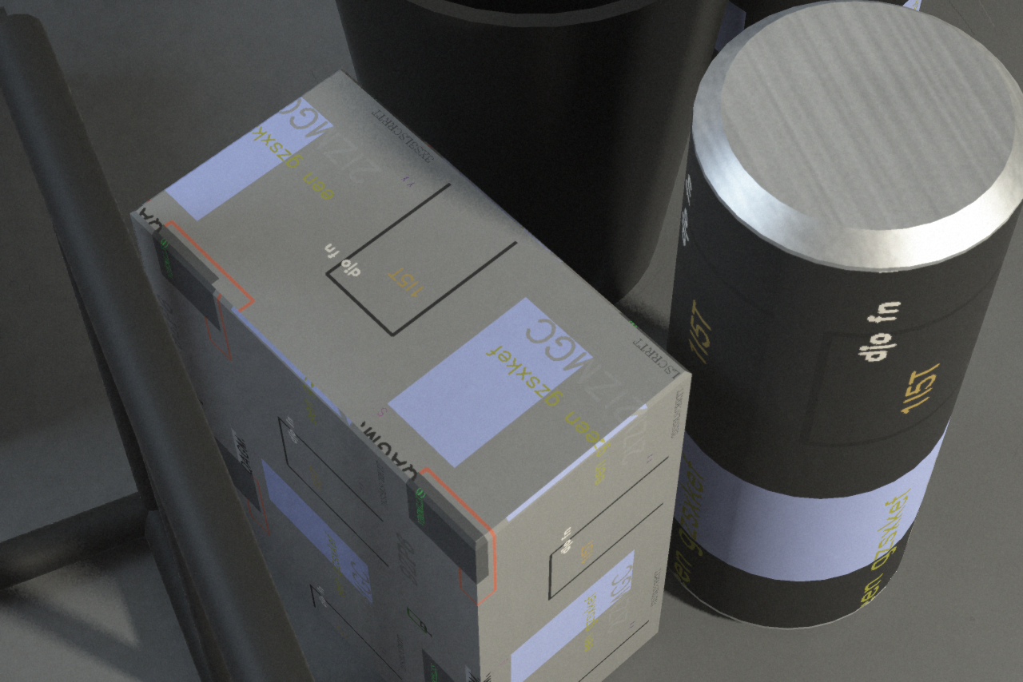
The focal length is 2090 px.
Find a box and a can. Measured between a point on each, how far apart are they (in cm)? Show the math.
Box: pixel (419, 399), depth ≈ 33.2 cm
Can: pixel (830, 296), depth ≈ 31.6 cm
Difference in the image plane ≈ 6.5 cm
Depth difference = 33.2 - 31.6 = 1.6 cm
Total distance = √(difference in the image plane² + depth difference²) = √(6.5² + 1.6²) = 6.7 cm
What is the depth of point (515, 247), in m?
0.348
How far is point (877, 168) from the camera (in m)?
0.314
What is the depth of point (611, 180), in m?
0.408
